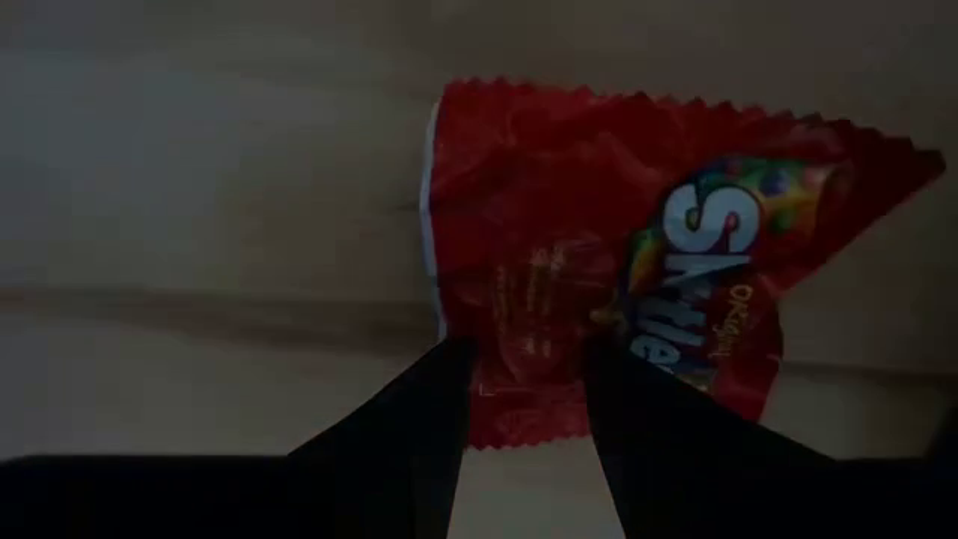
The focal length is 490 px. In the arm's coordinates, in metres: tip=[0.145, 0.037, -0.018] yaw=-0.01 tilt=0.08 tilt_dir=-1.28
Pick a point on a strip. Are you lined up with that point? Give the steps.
Strip: pixel (532, 321)
Going straight down, the gripper lands at: (530, 354)
Error right in the image ~ -0.001 m
Error up in the image ~ 0.013 m
Image right, in the arm's axes = (cos(yaw), sin(yaw)) = (cos(-0.01), sin(-0.01)) = (1.000, -0.010)
Image up, in the arm's axes = (-sin(yaw), cos(yaw)) = (0.010, 1.000)
Move = error right * image right + error up * image up = -0.001 * (1.000, -0.010) + 0.013 * (0.010, 1.000) = (-0.001, 0.013) m
New position = tip + move = (0.145, 0.037) + (-0.001, 0.013) = (0.144, 0.050) m
Distance to move = sqrt((-0.001)**2 + 0.013**2) = 0.013 m
Lined up (within 0.02 m)? 0.013 < 0.02, so yes
